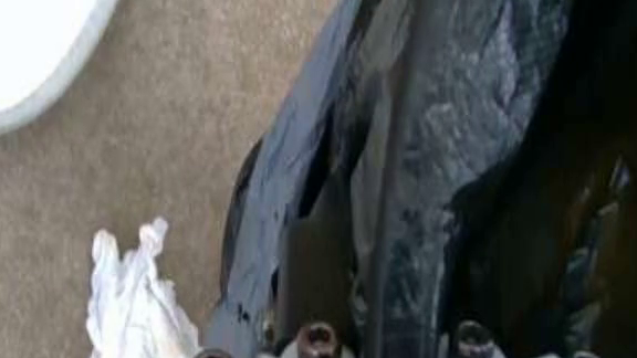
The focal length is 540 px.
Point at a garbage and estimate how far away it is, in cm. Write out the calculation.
Location: (143, 335)
Opposite edges: (87, 311), (192, 324)
Size in pixels = sqrt((192 - 87)^2 + (324 - 311)^2) = 106 px
True size: about 6.6 cm
Depth = focal length * true size / size in pixels = 540 * 6.6 / 106 = 33.6 cm
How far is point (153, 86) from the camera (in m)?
0.371
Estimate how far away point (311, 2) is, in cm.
48.9
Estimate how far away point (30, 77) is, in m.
0.271
